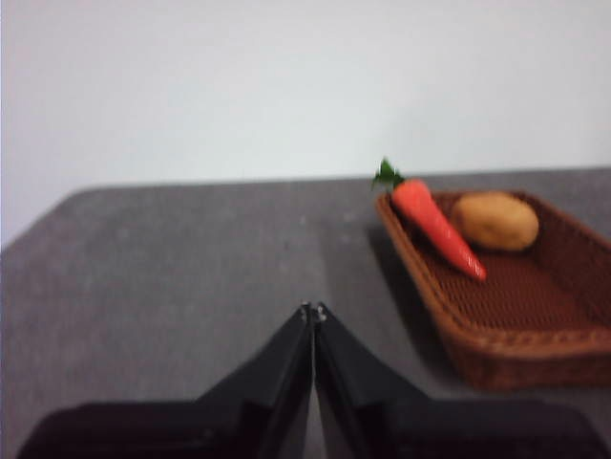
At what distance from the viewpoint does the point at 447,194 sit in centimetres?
51.3

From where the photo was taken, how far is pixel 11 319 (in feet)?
1.241

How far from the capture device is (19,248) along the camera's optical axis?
0.503 metres

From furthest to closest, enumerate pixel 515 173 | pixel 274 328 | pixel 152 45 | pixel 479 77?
pixel 515 173
pixel 479 77
pixel 152 45
pixel 274 328

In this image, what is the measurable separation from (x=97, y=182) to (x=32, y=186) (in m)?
0.101

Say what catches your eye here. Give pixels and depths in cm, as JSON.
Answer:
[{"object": "brown woven wicker basket", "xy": [497, 316], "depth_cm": 37.3}, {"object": "red-orange carrot-like vegetable", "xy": [439, 224], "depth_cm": 44.7}]

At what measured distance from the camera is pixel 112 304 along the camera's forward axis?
1.317 ft

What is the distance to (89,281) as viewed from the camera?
436 mm

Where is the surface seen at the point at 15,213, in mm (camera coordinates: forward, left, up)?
(719, 490, 27)

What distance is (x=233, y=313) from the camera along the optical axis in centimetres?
39.1

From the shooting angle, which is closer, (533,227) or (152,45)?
(533,227)

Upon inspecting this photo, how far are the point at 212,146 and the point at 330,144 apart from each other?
0.651 ft

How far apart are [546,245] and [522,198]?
2.99 inches

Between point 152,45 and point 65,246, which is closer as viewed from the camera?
point 65,246

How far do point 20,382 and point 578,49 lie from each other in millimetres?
868

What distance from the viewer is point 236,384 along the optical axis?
85 millimetres

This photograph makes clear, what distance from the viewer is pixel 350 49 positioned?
677 millimetres

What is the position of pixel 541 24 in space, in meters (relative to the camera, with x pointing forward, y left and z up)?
(0.693, -0.365, 0.327)
